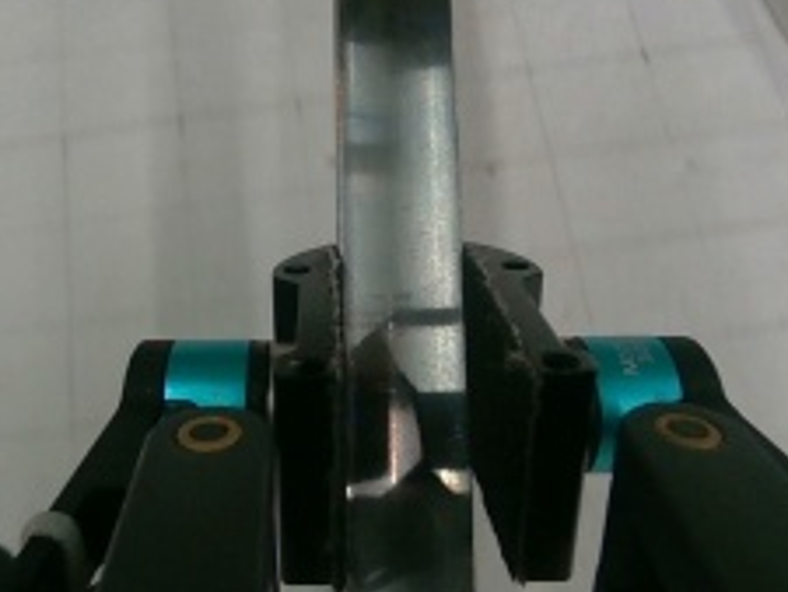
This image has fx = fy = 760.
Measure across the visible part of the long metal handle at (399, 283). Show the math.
True size: about 1.3 cm
Edge pixels: (344, 284), (460, 282)
Size in pixels = sqrt((460 - 344)^2 + (284 - 282)^2) = 116 px
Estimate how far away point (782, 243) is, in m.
0.141
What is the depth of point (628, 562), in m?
0.068
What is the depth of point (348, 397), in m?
0.081
